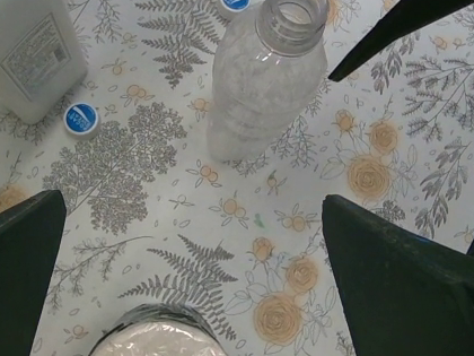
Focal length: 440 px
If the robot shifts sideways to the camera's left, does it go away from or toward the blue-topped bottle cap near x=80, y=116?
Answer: toward
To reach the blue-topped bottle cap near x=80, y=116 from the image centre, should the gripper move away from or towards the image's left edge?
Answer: towards
